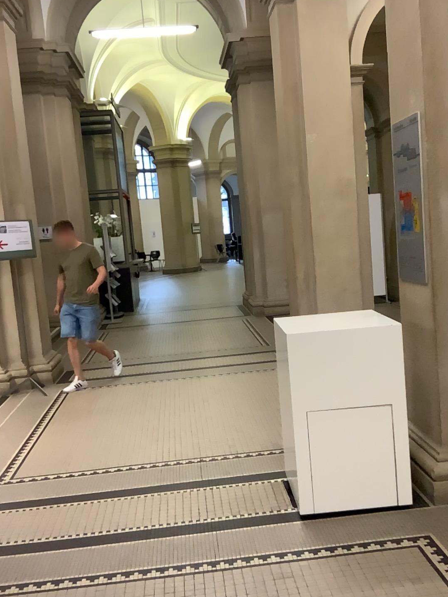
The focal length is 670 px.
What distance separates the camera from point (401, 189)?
391 cm

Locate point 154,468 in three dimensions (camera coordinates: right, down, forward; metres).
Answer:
(-0.46, 1.12, 4.43)

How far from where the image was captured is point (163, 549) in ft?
10.8

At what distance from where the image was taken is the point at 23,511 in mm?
3889

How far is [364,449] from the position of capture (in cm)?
349

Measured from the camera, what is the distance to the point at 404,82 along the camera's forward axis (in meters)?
3.72

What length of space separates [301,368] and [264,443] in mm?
1514

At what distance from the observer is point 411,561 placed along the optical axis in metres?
2.96

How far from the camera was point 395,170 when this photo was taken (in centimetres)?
395

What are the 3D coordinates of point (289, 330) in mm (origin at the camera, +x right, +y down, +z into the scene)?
(342, 166, 3499)

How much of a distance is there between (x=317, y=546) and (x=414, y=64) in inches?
101

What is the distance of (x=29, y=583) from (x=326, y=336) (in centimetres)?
184

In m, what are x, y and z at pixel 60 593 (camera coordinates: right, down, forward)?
(-0.72, 1.30, 2.96)

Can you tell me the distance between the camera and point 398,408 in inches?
136

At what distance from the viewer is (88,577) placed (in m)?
3.07
